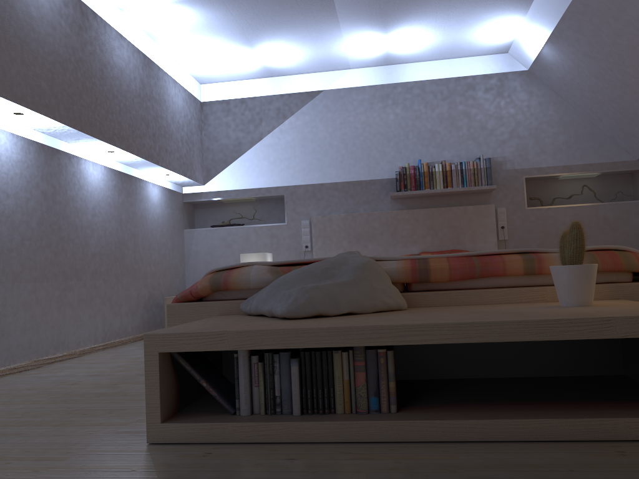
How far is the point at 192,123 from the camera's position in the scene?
5188 millimetres

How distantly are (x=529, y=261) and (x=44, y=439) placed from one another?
1.77 m

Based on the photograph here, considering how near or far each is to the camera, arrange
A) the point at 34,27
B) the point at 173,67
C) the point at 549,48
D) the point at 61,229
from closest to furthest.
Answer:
the point at 34,27 < the point at 61,229 < the point at 549,48 < the point at 173,67

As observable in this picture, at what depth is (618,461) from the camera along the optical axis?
1.23 meters

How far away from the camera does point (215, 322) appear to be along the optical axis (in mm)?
1854

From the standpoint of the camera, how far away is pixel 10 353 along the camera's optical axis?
294cm

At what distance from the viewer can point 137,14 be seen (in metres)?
3.98

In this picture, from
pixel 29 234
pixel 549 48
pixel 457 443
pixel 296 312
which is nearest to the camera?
pixel 457 443

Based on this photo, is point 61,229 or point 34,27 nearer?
point 34,27

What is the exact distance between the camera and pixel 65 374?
112 inches

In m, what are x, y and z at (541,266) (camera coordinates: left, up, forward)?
(-0.84, -0.10, 2.11)

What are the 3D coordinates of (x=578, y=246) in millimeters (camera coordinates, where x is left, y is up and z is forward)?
(-821, -21, 1753)

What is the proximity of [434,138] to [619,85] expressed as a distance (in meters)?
1.55

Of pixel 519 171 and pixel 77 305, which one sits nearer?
pixel 77 305

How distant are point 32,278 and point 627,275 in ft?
9.81

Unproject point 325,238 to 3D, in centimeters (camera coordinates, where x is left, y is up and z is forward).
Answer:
(-5, 1, 510)

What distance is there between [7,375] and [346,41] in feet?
11.4

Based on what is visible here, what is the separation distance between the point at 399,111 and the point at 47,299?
3402 mm

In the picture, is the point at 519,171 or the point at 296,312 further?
the point at 519,171

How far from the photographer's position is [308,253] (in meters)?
5.22

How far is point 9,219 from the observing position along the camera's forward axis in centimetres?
299

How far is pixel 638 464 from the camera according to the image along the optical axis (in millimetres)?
1205

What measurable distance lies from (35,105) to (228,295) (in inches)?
61.8
